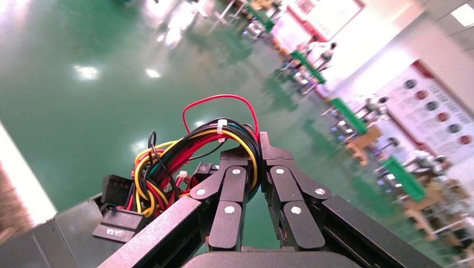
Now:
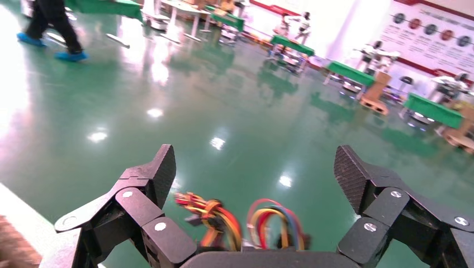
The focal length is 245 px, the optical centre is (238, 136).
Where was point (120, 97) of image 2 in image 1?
[129, 48]
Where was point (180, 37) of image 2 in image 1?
[208, 12]
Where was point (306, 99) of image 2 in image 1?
[300, 121]
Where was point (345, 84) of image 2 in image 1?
[340, 122]
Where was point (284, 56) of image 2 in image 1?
[297, 73]
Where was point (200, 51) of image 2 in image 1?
[221, 33]
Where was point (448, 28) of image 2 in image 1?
[447, 111]
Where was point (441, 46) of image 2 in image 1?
[435, 125]
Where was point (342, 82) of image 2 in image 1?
[338, 120]
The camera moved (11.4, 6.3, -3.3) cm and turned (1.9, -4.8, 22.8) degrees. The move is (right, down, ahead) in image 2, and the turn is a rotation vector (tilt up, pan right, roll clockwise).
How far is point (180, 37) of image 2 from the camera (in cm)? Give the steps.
Match in image 1: (208, 12)
Lens distortion: small
Without the rotation = (208, 12) rotated by (-1.9, 4.8, -22.8) degrees = (186, 40)
Parallax in x = 186 − 180 = 6 px, too small to triangulate
Estimated depth ≈ 502.6 cm
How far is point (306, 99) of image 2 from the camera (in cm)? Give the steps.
Match in image 1: (300, 121)
Lens distortion: small
Without the rotation = (300, 121) rotated by (-1.9, 4.8, -22.8) degrees = (312, 101)
Parallax in x = 312 − 306 = 6 px, too small to triangulate
Estimated depth ≈ 420.4 cm
